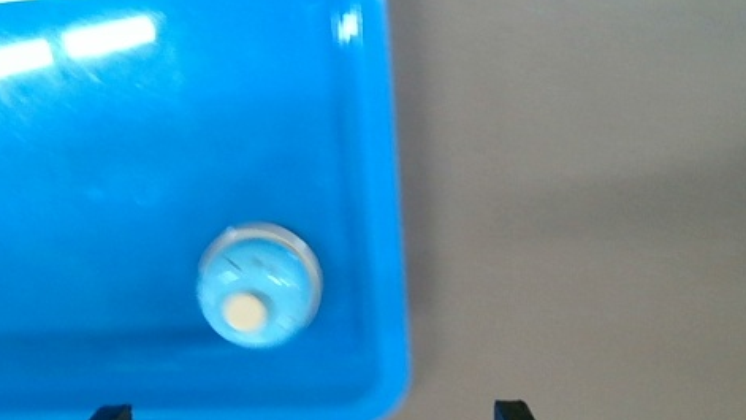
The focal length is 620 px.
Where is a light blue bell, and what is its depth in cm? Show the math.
Pixel: (257, 284)
Edges: (197, 285), (322, 285)
Size in the image = 322 - 197 = 125 px
Physical size ≈ 6.4 cm
Depth = focal length · physical size / size in the image = 620 · 6.4 / 125 = 31.7 cm
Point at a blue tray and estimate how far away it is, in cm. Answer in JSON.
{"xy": [0, 206], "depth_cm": 33.9}
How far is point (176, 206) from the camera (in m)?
0.33
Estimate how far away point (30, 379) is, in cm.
36.0
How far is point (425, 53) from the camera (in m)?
0.30
